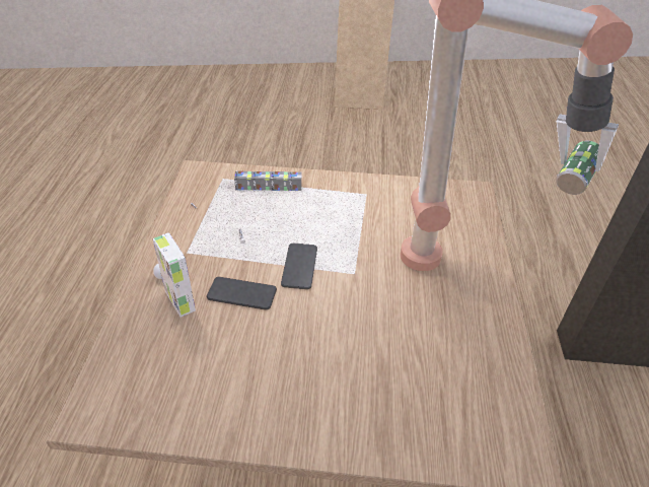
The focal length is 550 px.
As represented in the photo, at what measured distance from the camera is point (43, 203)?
8.693 feet

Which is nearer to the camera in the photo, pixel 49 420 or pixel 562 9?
pixel 562 9

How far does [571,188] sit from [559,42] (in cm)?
34.6

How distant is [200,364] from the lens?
1.170m

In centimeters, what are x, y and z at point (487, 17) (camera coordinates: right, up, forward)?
(28.9, 40.1, 99.4)

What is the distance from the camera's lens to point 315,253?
1.424 meters

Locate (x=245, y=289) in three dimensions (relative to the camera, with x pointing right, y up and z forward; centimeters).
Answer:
(-18.9, -11.1, 132.2)

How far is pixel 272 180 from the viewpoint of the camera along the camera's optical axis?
5.256 feet

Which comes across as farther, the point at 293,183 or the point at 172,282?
the point at 293,183

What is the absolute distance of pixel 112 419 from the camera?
106.9 cm

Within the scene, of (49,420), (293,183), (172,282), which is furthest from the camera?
(49,420)

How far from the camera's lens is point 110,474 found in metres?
1.688

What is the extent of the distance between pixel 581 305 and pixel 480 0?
1334 mm

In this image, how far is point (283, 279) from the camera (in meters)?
1.350

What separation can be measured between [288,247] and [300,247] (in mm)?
32

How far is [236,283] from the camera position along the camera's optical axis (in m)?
1.336

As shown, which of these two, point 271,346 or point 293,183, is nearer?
point 271,346

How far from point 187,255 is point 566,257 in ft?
5.823

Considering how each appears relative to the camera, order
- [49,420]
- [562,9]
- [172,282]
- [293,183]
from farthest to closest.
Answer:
[49,420] → [293,183] → [172,282] → [562,9]

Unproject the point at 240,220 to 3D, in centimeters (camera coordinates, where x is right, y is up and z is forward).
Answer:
(-23.1, 6.3, 152.3)

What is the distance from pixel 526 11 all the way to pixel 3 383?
1.963m

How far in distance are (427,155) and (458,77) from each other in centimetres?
18.5

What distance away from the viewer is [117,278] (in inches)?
90.45
